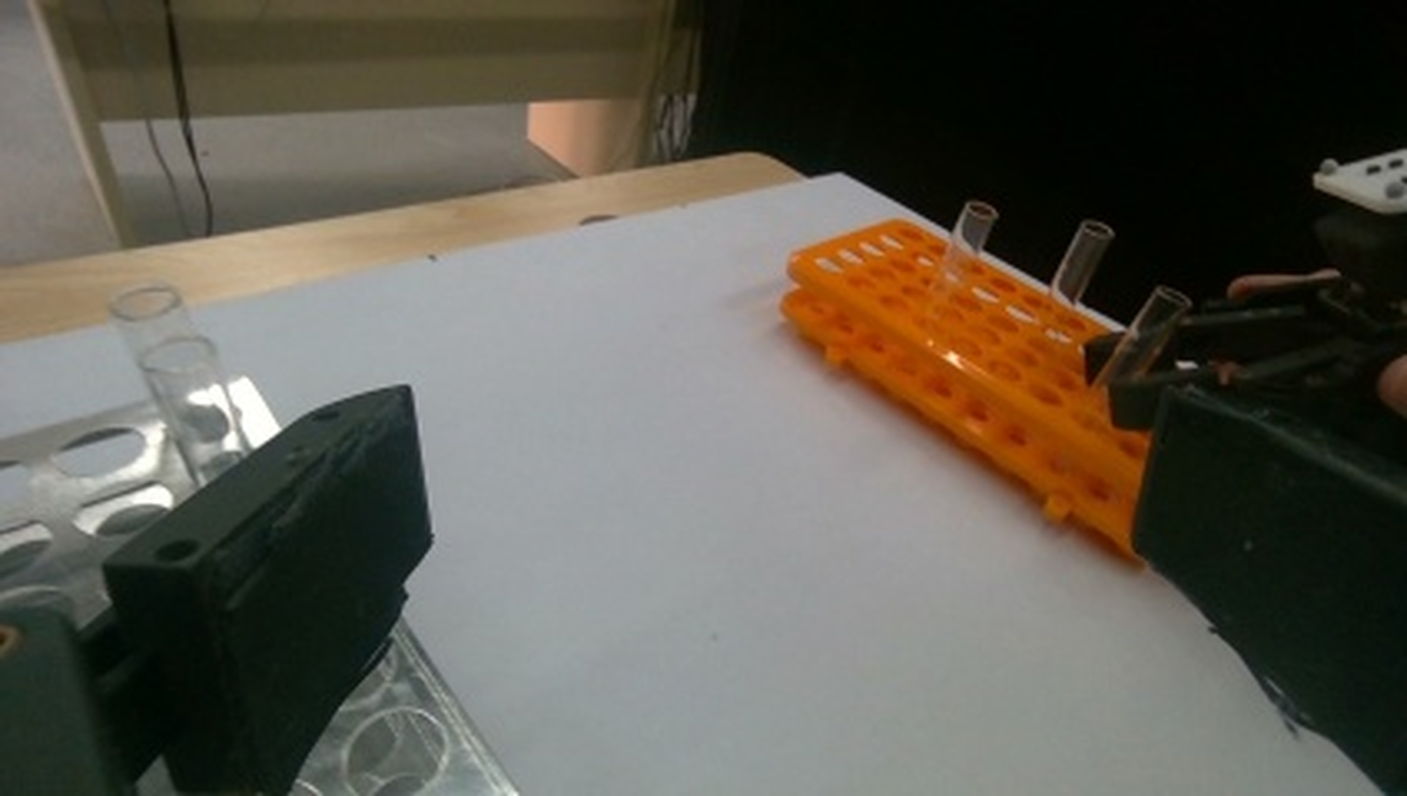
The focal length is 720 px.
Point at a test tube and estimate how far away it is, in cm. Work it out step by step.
Pixel: (1146, 339)
Opposite edges: (1118, 379), (1175, 293)
Size in the image = √((1175 − 1118)² + (379 − 293)²) = 103 px
Physical size ≈ 4.2 cm
Distance from the camera = focal length × physical size / size in the image = 720 × 4.2 / 103 = 29.4 cm
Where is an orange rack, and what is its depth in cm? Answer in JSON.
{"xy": [993, 389], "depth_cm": 34.4}
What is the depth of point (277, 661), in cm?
6.4
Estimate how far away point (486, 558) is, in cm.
27.1
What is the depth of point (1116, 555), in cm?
33.7
